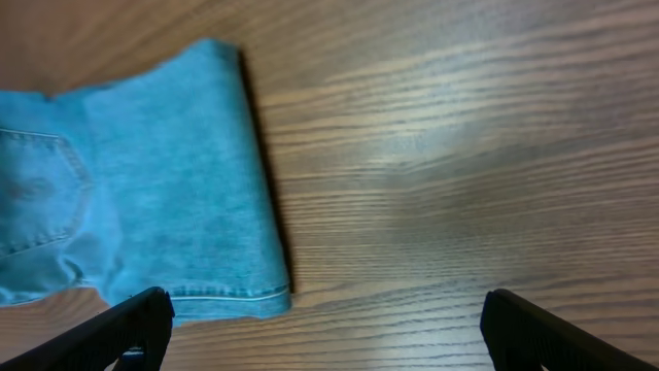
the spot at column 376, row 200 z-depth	0.256m.
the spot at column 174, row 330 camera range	0.348m.
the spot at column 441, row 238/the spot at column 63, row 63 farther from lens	The spot at column 63, row 63.
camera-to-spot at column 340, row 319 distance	0.280m.
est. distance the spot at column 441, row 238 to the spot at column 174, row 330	0.289m.
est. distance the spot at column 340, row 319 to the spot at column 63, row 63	0.386m.
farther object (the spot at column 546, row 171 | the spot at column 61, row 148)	The spot at column 61, row 148.
